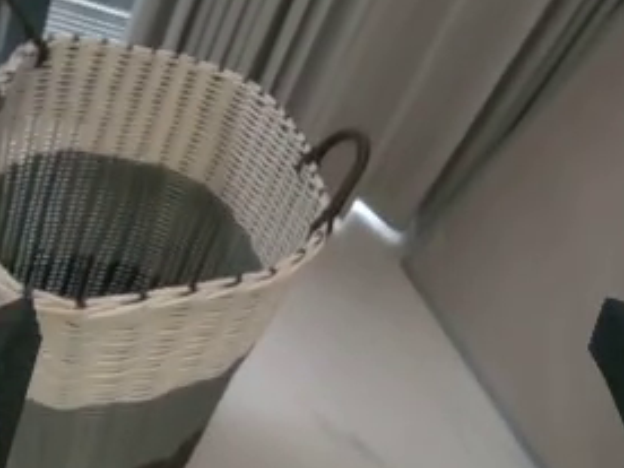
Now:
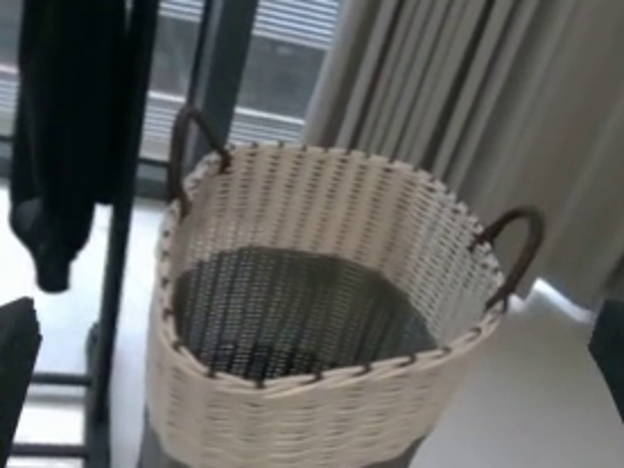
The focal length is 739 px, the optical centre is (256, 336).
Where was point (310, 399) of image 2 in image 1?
[134, 319]
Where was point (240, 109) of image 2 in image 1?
out of view
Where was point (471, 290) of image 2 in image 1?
[296, 210]
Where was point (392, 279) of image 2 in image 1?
[218, 193]
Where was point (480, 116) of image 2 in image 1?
[311, 28]
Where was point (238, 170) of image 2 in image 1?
[57, 65]
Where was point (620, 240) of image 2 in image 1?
[433, 165]
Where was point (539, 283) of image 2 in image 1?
[357, 204]
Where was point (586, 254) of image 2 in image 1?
[404, 178]
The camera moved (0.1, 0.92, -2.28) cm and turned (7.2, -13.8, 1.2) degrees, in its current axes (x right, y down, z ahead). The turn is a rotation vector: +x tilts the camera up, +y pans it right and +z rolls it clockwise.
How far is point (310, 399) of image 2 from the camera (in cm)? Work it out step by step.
In image 1: (134, 319)
Lens distortion: small
With the camera's turn undone = (134, 319) rotated by (-7.2, 13.8, -1.2) degrees = (314, 413)
Parallax in y = 413 − 399 = 14 px
Pixels from centre = 413 − 336 = 77 px
Depth = (focal length × move down − pixels from centre × move ahead) ÷ parallax = (739 × 0.92 − 77 × (-2.28)) ÷ 14 = (679.88 − (-175.56)) ÷ 14 = 855.44 ÷ 14 = 61.1 cm
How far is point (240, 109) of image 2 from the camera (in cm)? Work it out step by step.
In image 1: out of view, so can't triangulate
Depth by eye ≈ 161.2 cm
